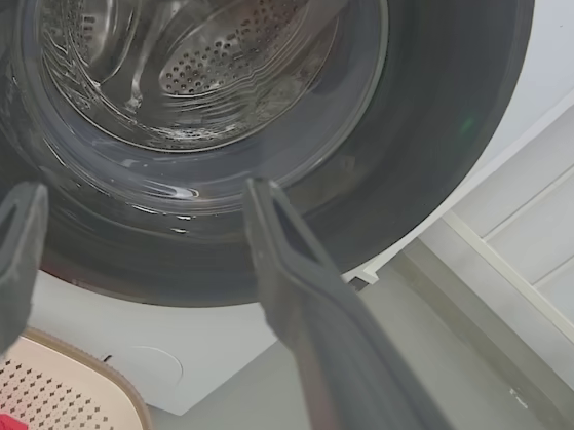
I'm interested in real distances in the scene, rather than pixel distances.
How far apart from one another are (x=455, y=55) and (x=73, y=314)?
47.5 centimetres

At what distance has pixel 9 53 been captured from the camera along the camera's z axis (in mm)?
372

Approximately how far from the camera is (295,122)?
0.50 metres

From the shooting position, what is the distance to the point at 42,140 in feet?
1.39

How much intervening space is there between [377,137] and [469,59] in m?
0.09

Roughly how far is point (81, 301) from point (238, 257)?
0.682 feet

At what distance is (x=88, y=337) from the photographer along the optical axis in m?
0.60

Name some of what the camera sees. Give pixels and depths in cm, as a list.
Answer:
- cream perforated laundry basket (118, 427): 55.5 cm

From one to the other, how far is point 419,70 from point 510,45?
63mm

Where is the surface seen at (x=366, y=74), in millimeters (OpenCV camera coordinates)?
(64, -118, 442)

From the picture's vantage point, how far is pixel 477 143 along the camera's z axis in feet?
1.50

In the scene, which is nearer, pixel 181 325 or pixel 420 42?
pixel 420 42

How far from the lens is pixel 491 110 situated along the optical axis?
43.9 centimetres

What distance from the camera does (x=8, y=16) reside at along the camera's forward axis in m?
0.35

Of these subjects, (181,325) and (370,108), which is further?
(181,325)

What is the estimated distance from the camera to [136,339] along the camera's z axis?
24.43 inches

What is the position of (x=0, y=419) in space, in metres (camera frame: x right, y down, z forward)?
(-0.319, 0.236, 0.531)
